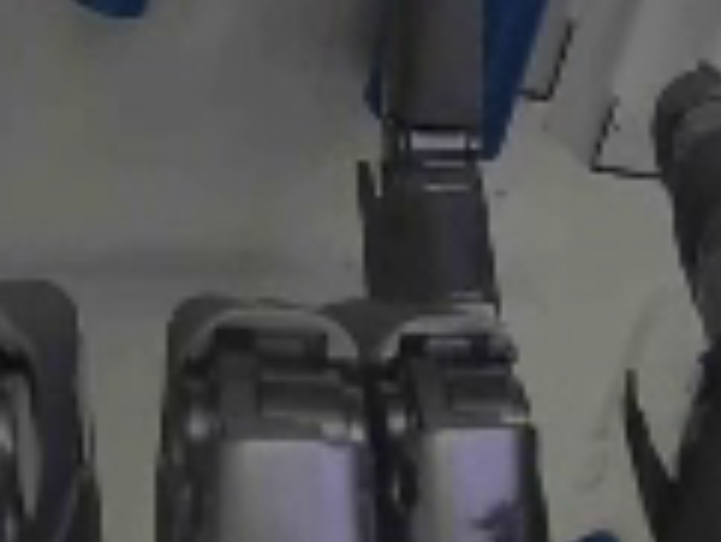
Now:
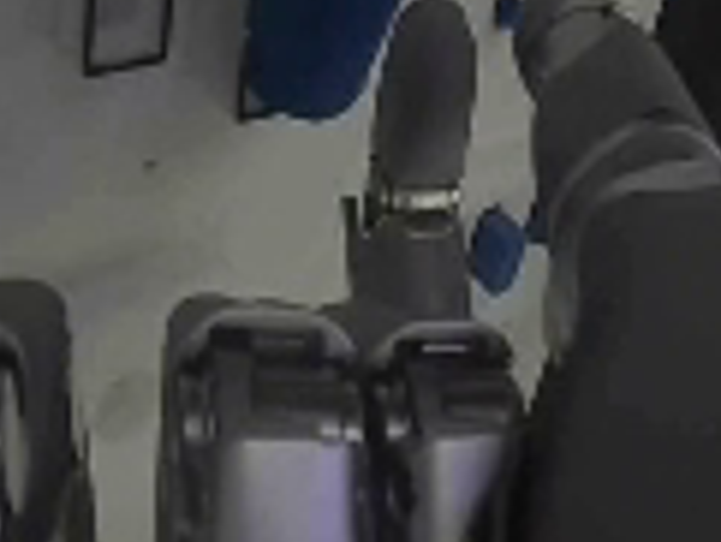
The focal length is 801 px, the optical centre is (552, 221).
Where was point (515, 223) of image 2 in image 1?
out of view
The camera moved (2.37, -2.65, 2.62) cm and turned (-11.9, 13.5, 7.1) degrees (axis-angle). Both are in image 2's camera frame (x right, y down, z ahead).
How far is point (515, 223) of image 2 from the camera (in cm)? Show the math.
In image 1: out of view, so can't triangulate
Estimated depth ≈ 30.8 cm
